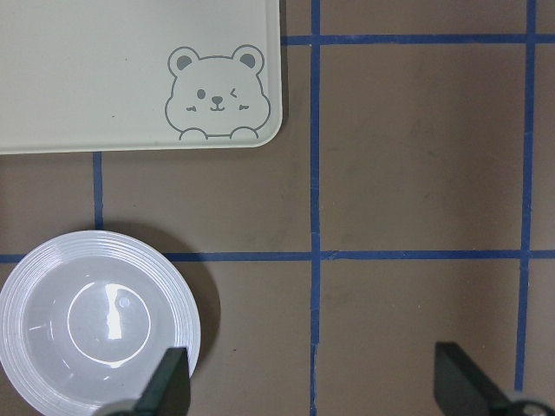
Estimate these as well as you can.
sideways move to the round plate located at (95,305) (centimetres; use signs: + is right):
-22.1
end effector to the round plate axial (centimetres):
28.8
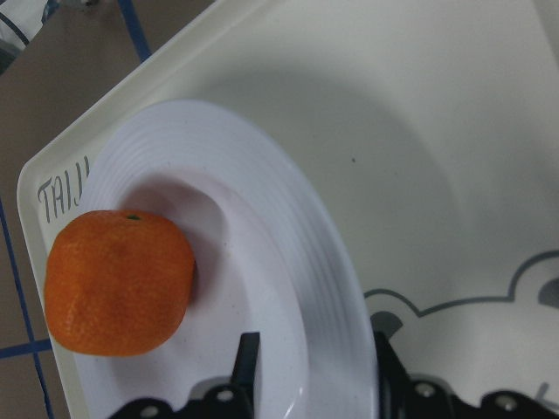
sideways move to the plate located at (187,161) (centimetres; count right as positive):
-5.1
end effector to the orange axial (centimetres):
2.4
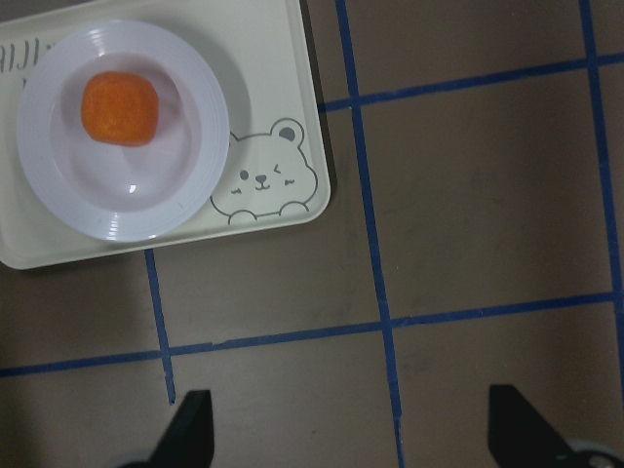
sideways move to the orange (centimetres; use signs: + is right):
-19.6
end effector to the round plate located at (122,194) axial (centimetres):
34.0
